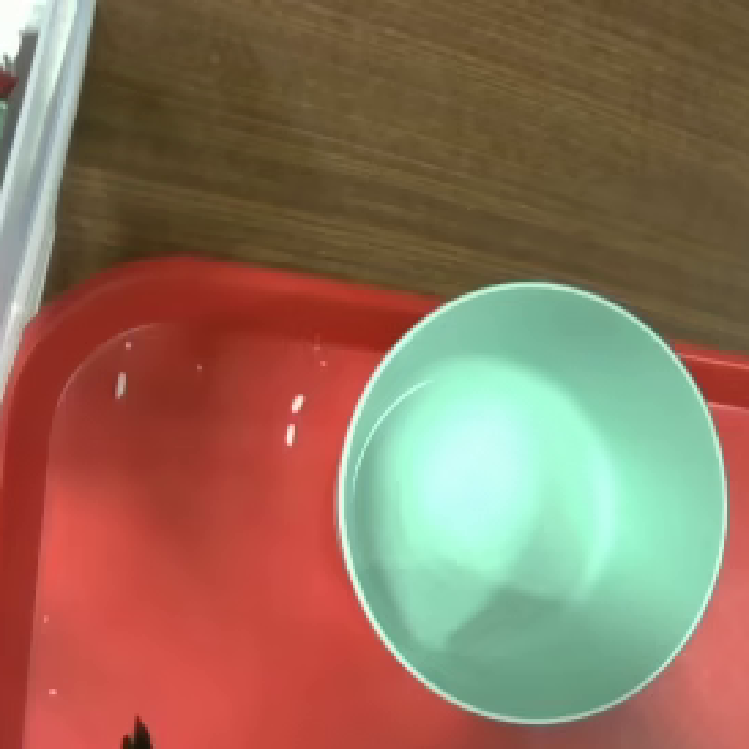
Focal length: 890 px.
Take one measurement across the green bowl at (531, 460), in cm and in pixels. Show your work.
Actual span ≈ 12.3 cm
Opposite edges: (533, 285), (533, 723)
Span in the image = 723 − 285 = 438 px
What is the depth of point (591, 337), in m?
0.264
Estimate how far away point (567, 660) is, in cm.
27.9
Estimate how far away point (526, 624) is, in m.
0.289
